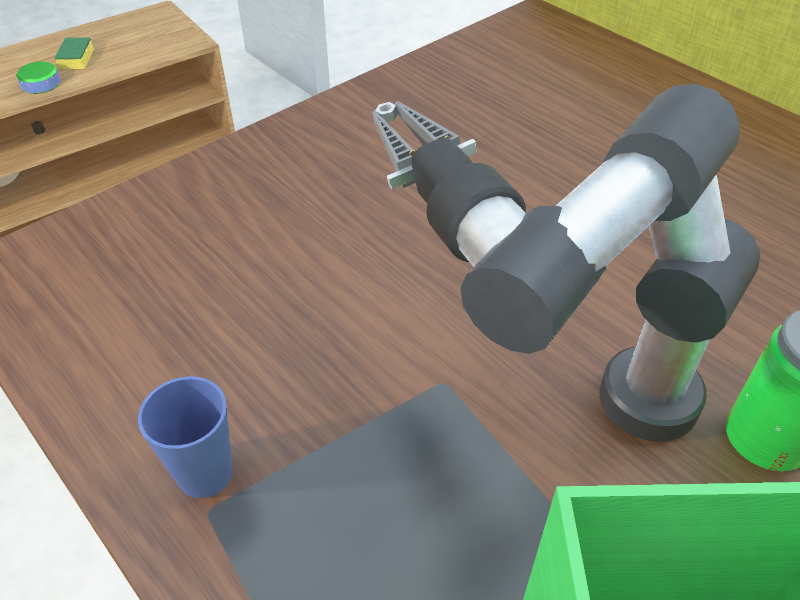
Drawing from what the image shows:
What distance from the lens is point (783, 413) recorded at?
0.669 m

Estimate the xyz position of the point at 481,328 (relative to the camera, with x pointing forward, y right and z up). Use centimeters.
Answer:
(56.8, 6.1, -2.1)

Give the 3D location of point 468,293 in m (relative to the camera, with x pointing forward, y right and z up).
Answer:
(0.552, 0.050, 0.005)

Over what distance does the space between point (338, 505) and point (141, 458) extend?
7.93 inches

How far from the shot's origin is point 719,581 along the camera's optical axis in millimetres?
567

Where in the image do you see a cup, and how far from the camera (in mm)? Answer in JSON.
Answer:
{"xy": [186, 423], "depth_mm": 711}

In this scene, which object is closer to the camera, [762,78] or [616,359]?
[616,359]

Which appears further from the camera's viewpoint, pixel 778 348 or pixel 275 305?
pixel 275 305

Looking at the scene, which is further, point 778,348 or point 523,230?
point 778,348

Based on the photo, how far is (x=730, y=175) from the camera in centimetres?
104.5

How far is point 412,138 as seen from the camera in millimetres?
1106

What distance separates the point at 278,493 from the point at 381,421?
12.5 cm

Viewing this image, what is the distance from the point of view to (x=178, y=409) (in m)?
0.696

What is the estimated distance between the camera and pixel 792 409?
2.167 ft

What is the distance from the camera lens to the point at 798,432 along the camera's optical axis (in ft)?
2.218

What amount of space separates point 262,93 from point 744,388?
2.538 metres

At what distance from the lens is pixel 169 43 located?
182.2 cm

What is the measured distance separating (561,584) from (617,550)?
8.0 cm
